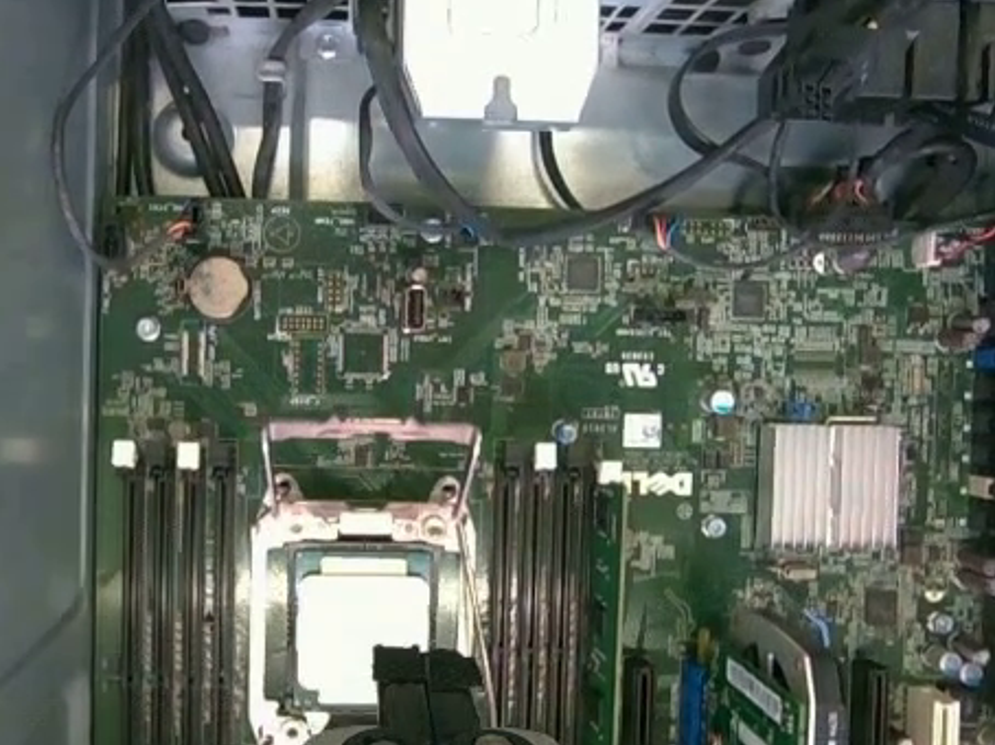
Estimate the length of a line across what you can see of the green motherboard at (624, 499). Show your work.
Actual span: about 30.6 cm
Endpoints: (96, 496), (968, 501)
Apparent span = sqrt((968 - 96)^2 + (501 - 496)^2) = 872 px
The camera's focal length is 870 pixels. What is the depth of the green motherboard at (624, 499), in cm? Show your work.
Depth = focal length * actual span / apparent span = 870 * 30.6 / 872 = 30.5 cm
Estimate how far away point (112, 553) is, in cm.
29.6
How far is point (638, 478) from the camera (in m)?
0.30
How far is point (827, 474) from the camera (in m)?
0.29
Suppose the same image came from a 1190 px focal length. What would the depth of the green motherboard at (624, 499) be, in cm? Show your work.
Depth = focal length * actual span / apparent span = 1190 * 30.6 / 872 = 41.8 cm
